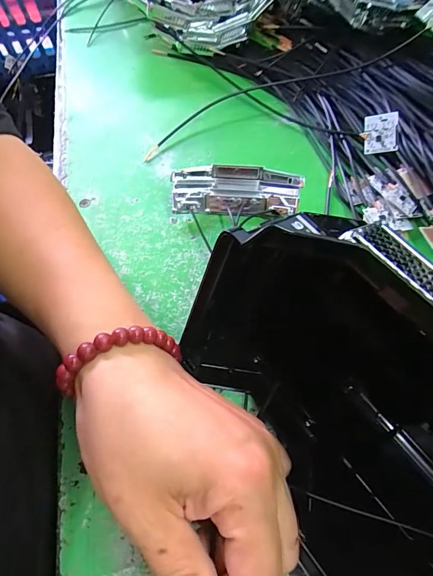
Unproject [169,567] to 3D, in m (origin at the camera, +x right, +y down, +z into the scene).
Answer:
(-0.018, 0.104, 0.138)

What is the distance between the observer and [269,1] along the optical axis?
1.255ft

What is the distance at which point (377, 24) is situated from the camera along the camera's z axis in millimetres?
352

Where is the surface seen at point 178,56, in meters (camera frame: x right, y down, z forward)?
(-0.041, -0.250, 0.402)

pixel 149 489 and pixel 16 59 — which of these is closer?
pixel 149 489

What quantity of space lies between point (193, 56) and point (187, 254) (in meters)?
0.247

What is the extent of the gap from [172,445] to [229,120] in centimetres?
30.8

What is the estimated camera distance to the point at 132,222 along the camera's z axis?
0.299m

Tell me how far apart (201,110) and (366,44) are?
17.8cm

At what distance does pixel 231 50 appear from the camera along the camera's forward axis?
380 millimetres

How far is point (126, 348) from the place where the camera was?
0.545 feet

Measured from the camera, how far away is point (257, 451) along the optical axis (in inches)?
5.71

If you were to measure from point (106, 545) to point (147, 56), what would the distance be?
458 mm

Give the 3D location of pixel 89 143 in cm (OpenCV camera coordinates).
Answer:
(-11.7, -13.4, 34.5)

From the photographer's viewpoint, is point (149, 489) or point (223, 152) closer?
point (149, 489)

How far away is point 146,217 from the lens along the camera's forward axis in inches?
11.86

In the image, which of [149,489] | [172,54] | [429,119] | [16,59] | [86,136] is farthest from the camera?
[16,59]

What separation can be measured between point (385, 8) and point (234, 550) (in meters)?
0.438

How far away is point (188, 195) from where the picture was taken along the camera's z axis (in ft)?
0.951

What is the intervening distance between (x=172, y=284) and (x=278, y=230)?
0.154 metres

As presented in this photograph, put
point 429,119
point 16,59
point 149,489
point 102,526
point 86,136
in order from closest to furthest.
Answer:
point 149,489 → point 102,526 → point 429,119 → point 86,136 → point 16,59

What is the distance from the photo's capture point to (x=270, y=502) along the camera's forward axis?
0.449 ft

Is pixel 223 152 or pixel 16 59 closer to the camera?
pixel 223 152
